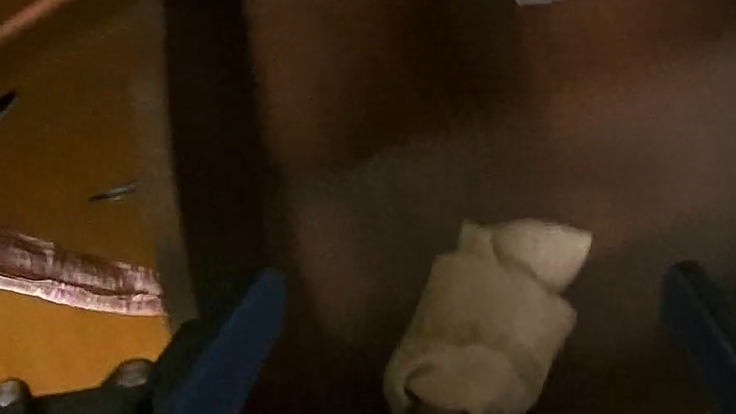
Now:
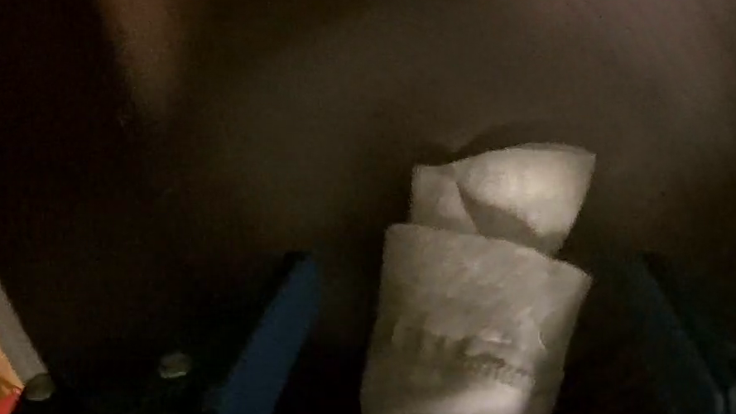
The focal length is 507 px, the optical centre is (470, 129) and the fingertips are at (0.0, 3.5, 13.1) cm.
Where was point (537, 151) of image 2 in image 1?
[550, 226]
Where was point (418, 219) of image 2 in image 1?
[458, 254]
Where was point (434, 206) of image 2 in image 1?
[471, 249]
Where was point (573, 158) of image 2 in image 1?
[575, 235]
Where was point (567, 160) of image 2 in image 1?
[571, 236]
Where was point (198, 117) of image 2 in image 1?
[322, 172]
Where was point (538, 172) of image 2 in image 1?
[548, 240]
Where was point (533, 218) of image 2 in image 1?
[539, 270]
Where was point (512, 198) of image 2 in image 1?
[526, 253]
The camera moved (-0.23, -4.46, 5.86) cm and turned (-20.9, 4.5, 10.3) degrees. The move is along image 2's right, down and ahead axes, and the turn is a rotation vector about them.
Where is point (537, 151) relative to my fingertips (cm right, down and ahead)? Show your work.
In image 1: (550, 226)
Lens distortion: small
Corrected for the turn = (550, 226) rotated by (20.9, -4.5, -10.3) degrees = (509, 28)
Parallax in y = 28 - 151 = -123 px
Pixels from centre = 28 - 129 = -101 px
Depth = (focal length * move down - pixels from centre * move ahead) / parallax = (507 * (-4.46) - (-101) * 5.86) / (-123) = (-2261.22 - (-591.86)) / (-123) = -1669.36 / (-123) = 13.6 cm
Right of the camera = (x - centre x) * depth / focal length = (537 - 470) * 13.6 / 507 = 1.8 cm
Down from the camera = (y - centre y) * depth / focal length = (151 - 129) * 13.6 / 507 = 0.6 cm
Offset = (right, down, depth) - fingertips = (1.8, 0.6, 13.6) - (0.0, 3.5, 13.1) = (1.8, -2.9, 0.5) cm
Between the fingers? no
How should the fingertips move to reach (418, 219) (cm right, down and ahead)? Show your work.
In image 1: (458, 254)
Lens distortion: small
Corrected for the turn = (458, 254) rotated by (20.9, -4.5, -10.3) degrees = (424, 71)
Parallax in y = 71 - 219 = -148 px
Pixels from centre = 71 - 129 = -58 px
Depth = (focal length * move down - pixels from centre * move ahead) / parallax = (507 * (-4.46) - (-58) * 5.86) / (-148) = (-2261.22 - (-339.88)) / (-148) = -1921.34 / (-148) = 13.0 cm
Right of the camera = (x - centre x) * depth / focal length = (418 - 470) * 13.0 / 507 = -1.3 cm
Down from the camera = (y - centre y) * depth / focal length = (219 - 129) * 13.0 / 507 = 2.3 cm
Offset = (right, down, depth) - fingertips = (-1.3, 2.3, 13.0) - (0.0, 3.5, 13.1) = (-1.3, -1.2, -0.1) cm
Between the fingers? maybe
